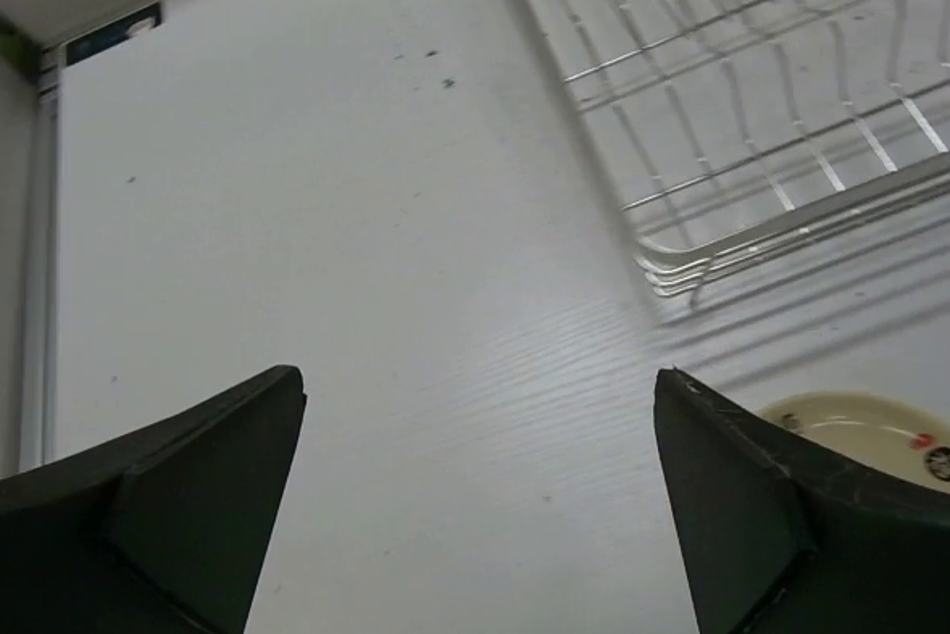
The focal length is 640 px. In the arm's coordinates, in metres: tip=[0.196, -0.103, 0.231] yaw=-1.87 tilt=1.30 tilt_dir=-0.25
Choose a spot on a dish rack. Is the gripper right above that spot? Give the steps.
Dish rack: pixel (779, 83)
Spot straight below the gripper: (566, 498)
Error right in the picture ~ 0.154 m
Error up in the picture ~ 0.259 m
Picture right, in the arm's axes = (cos(yaw), sin(yaw)) = (cos(-1.87), sin(-1.87)) = (-0.295, -0.956)
Picture up, in the arm's axes = (-sin(yaw), cos(yaw)) = (0.956, -0.295)
Move = error right * picture right + error up * picture up = 0.154 * (-0.295, -0.956) + 0.259 * (0.956, -0.295) = (0.202, -0.224) m
Goal = tip + move = (0.196, -0.103) + (0.202, -0.224) = (0.398, -0.327) m
Length of the move = sqrt(0.202**2 + (-0.224)**2) = 0.302 m
Lined up (within 0.02 m)? 0.302 >= 0.02, so no
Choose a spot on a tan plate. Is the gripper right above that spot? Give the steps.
Tan plate: pixel (887, 434)
Spot straight below the gripper: (566, 498)
Error right in the picture ~ 0.167 m
Error up in the picture ~ 0.025 m
Picture right, in the arm's axes = (cos(yaw), sin(yaw)) = (cos(-1.87), sin(-1.87)) = (-0.295, -0.956)
Picture up, in the arm's axes = (-sin(yaw), cos(yaw)) = (0.956, -0.295)
Move = error right * picture right + error up * picture up = 0.167 * (-0.295, -0.956) + 0.025 * (0.956, -0.295) = (-0.025, -0.167) m
Goal = tip + move = (0.196, -0.103) + (-0.025, -0.167) = (0.171, -0.270) m
Length of the move = sqrt((-0.025)**2 + (-0.167)**2) = 0.169 m
Lined up (within 0.02 m)? 0.169 >= 0.02, so no
